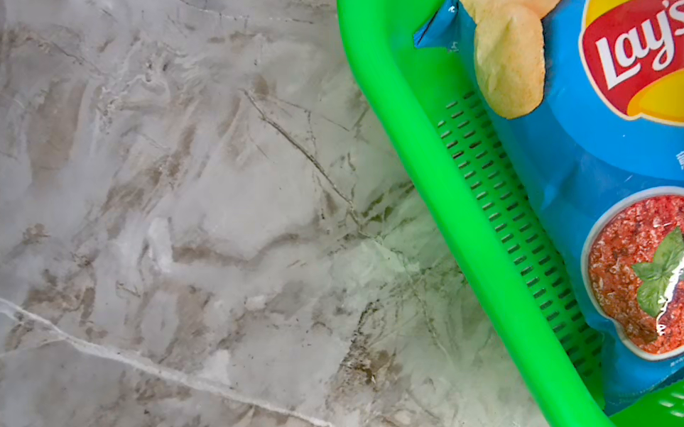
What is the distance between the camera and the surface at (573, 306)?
23.3cm
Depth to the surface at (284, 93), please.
29.6cm
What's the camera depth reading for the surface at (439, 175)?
17.0cm
